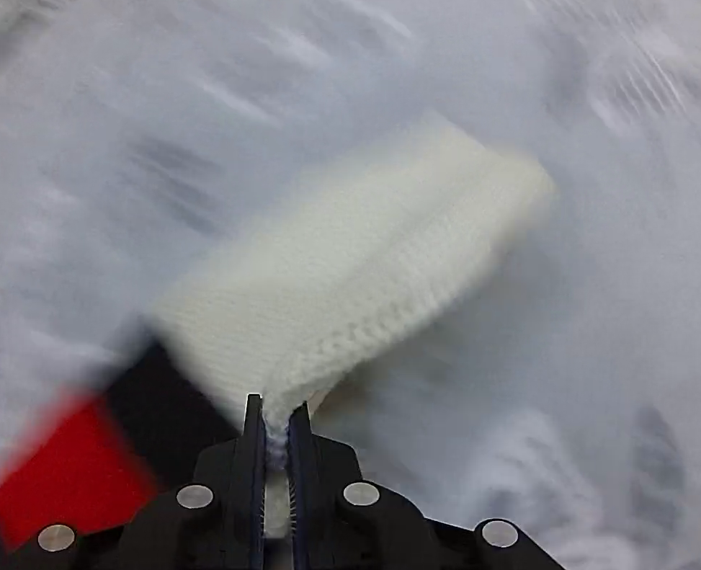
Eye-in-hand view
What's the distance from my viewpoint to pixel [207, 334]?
18.0 cm
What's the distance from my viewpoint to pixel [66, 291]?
22.9 cm
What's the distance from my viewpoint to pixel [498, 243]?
16.6 cm
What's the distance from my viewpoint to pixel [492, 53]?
21.4 cm
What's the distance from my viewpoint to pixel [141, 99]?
29.8 cm
